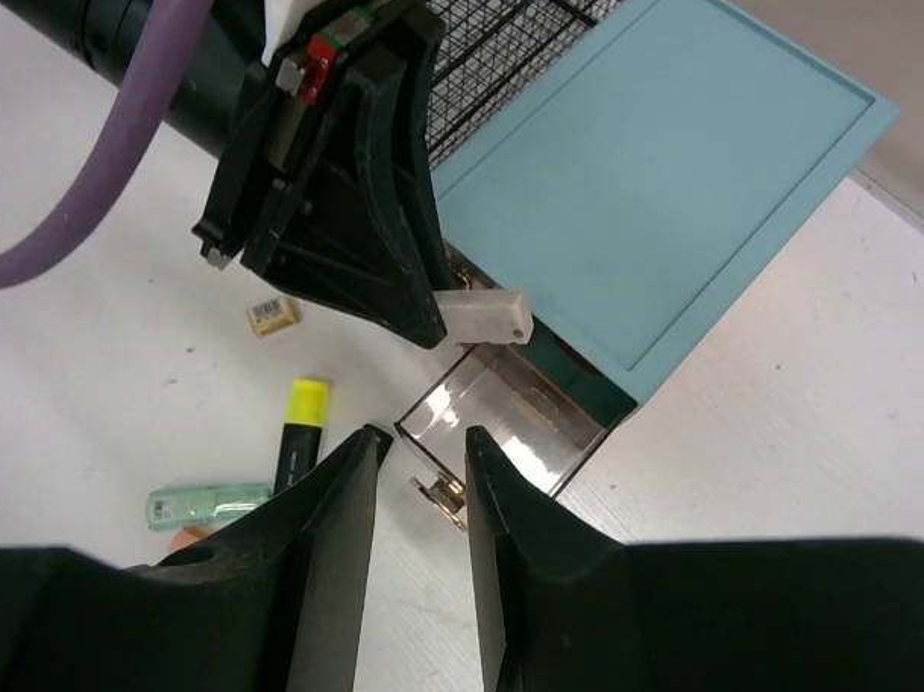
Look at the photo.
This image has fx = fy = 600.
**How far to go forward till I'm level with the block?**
3.6 inches more.

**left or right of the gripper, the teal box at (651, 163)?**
Right, as far as I can tell.

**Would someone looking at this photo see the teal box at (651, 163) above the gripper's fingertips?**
Yes.

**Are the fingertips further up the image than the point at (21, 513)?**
Yes.

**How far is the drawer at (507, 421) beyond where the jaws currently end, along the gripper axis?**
That'd be 6.4 inches.

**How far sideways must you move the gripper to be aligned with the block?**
0.9 inches right, approximately.

